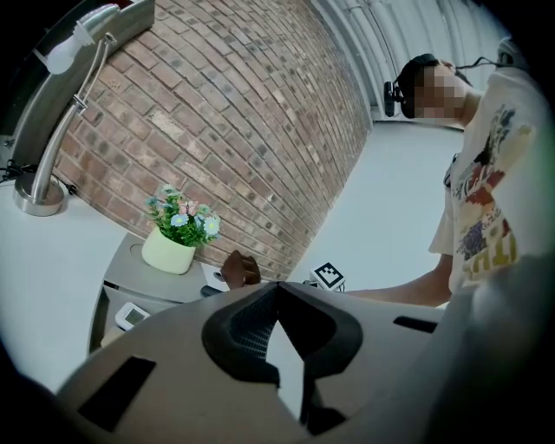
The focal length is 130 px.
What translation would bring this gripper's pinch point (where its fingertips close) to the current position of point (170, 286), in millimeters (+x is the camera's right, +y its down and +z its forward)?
(-231, 90, 105)

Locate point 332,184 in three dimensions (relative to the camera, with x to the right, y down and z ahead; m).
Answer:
(0.410, -0.251, 0.889)

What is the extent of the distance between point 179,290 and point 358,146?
1478 mm

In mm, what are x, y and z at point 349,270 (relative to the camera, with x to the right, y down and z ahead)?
(466, 323, 731)

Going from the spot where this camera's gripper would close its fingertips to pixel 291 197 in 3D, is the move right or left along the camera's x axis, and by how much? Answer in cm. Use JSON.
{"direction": "right", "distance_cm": 7.6}

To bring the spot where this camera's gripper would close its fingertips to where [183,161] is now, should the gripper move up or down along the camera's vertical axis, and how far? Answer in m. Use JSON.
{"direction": "up", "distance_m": 0.236}

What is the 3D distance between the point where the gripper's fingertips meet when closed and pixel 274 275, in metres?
0.768

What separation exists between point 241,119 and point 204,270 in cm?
58.6

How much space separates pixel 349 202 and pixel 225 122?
94.3 cm

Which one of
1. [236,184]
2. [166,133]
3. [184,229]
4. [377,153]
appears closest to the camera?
[184,229]

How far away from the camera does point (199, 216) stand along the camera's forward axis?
0.304 m

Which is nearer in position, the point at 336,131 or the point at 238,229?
the point at 238,229

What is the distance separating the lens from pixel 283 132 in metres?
0.526

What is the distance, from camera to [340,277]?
0.846 ft

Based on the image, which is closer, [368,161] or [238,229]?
[238,229]

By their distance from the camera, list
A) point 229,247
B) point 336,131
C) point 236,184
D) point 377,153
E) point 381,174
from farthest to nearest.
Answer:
point 377,153 → point 381,174 → point 336,131 → point 229,247 → point 236,184

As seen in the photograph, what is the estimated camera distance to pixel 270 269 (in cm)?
77.0

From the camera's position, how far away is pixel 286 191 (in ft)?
2.130

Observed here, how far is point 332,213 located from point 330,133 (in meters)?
0.573

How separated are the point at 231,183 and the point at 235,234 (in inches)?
8.54

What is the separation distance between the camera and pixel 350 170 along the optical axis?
1.008 metres

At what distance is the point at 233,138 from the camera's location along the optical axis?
0.418m

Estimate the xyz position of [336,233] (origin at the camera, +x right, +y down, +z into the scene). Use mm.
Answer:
(428, 105, 882)

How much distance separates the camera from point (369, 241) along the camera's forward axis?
28.98 inches

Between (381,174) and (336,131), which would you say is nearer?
(336,131)

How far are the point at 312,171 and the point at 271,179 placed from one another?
289 millimetres

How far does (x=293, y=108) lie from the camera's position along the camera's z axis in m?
0.511
